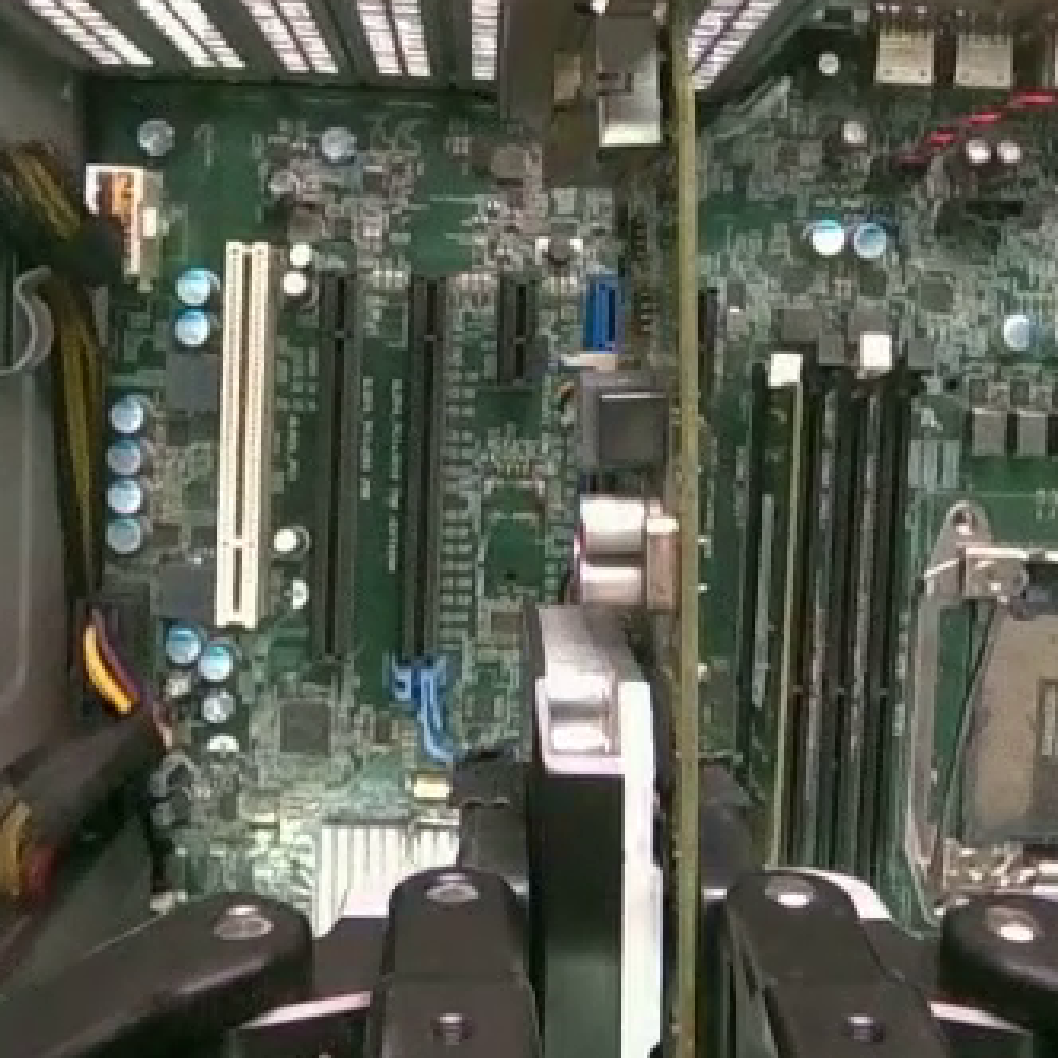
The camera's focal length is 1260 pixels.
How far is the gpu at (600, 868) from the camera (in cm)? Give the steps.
Real span ≈ 1.3 cm
Edges: (530, 868), (661, 868)
Span in the image = 661 - 530 = 131 px
Depth = focal length × real span / span in the image = 1260 × 1.3 / 131 = 12.5 cm
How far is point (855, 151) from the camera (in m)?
0.29
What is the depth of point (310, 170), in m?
0.29
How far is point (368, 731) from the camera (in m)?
0.29
